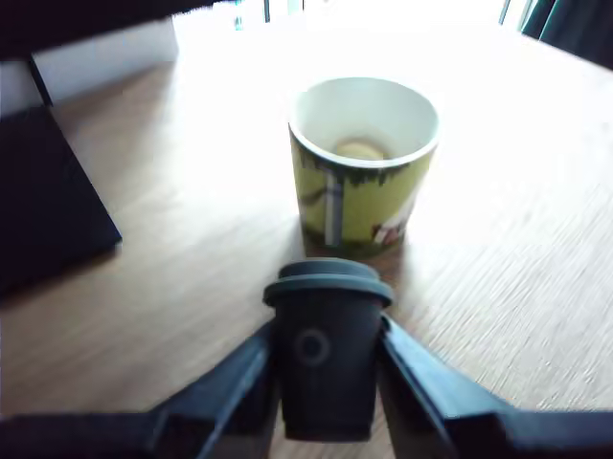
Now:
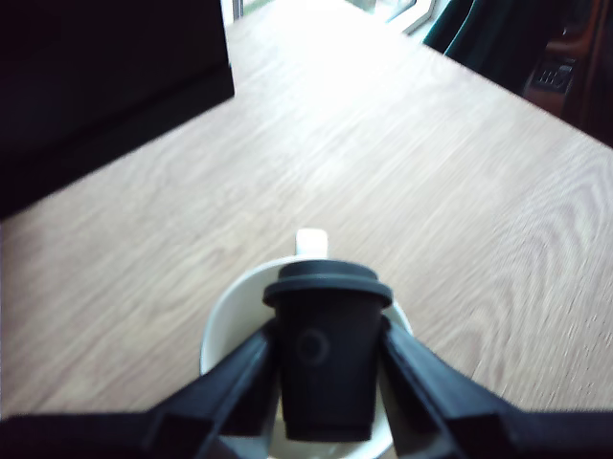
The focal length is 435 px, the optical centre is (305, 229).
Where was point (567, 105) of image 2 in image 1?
out of view
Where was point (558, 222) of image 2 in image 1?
[594, 131]
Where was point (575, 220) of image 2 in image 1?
[609, 131]
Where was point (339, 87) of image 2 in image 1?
[405, 42]
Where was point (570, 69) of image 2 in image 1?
out of view
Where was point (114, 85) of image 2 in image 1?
out of view
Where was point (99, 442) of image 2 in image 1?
on the gripper
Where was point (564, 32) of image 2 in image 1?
out of view
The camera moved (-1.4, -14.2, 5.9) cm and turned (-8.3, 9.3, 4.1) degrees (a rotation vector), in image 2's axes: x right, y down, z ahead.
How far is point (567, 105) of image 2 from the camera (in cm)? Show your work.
In image 1: out of view, so can't triangulate
Depth ~ 95.7 cm
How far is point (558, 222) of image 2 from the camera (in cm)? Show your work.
In image 1: (594, 131)
Lens distortion: small
With the camera's turn undone = (594, 131) rotated by (8.3, -9.3, -4.1) degrees = (502, 56)
Shift in y = 56 - 222 = -166 px
Pixels from centre = 56 - 229 = -173 px
Depth = (focal length * move down - pixels from centre * move ahead) / shift = (435 * (-14.2) - (-173) * 5.9) / (-166) = (-6177 - (-1020.7)) / (-166) = -5156.3 / (-166) = 31.1 cm
